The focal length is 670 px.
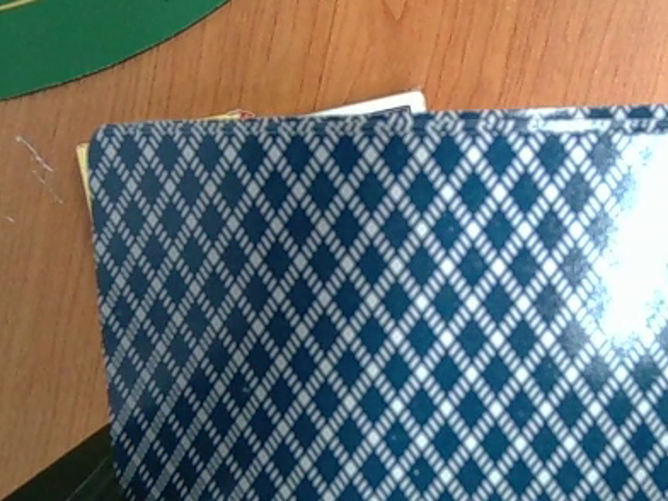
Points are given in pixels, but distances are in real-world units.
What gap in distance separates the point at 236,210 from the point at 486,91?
203 millimetres

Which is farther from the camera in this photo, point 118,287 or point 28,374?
point 28,374

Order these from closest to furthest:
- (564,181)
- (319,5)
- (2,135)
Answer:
1. (564,181)
2. (319,5)
3. (2,135)

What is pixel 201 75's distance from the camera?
26.5 centimetres

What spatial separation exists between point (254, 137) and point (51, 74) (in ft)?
0.804

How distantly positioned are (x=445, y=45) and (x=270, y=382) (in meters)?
0.209

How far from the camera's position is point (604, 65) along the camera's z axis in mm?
237

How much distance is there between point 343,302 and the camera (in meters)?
0.061

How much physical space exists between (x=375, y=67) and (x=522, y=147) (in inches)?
8.12

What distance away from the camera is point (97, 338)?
0.941 ft

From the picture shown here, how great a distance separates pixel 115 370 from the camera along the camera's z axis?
7.1cm

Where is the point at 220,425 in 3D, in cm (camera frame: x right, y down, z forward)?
(-1.1, 1.7, 6.8)

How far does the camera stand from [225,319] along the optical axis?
0.214 feet

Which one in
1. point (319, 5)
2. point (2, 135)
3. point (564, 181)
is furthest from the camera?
point (2, 135)

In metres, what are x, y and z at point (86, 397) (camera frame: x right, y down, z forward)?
(-0.101, 0.060, 0.291)

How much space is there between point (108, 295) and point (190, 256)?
10 millimetres

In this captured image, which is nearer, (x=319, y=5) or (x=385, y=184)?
(x=385, y=184)

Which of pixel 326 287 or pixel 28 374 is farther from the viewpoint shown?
pixel 28 374

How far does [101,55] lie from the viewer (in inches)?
10.60

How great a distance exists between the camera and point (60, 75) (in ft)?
0.897

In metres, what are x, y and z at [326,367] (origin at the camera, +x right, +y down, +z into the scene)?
(-0.001, 0.011, 0.063)

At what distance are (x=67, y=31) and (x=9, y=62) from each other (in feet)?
0.091

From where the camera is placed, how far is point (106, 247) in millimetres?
69
